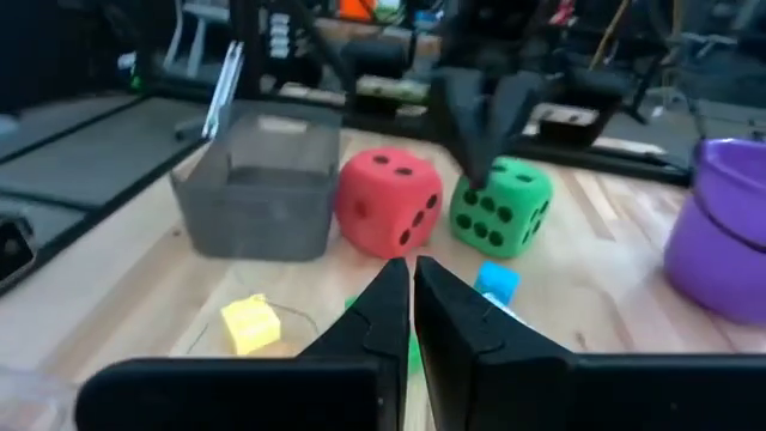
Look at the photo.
If a pan meant to centre the green die at column 498, row 213 went the wrong way, which edge of the view would the green die at column 498, row 213 drift toward, right or left?
[1] right
[2] left
Answer: [1]
Trimming a strip off just one side edge, which side, left or right, would you crop to cut out the purple cup at column 716, row 243 but keep the small blue brick at column 498, row 280?
[1] right
[2] left
Answer: [1]
Which side of the photo is the purple cup at column 716, row 243 not on, right or left?
[1] right
[2] left
Answer: [2]
If you swept your eyes down from the top edge of the picture, which of the small blue brick at column 498, row 280 or the green die at column 498, row 213 would you come to first?
[1] the green die
[2] the small blue brick
Answer: [1]
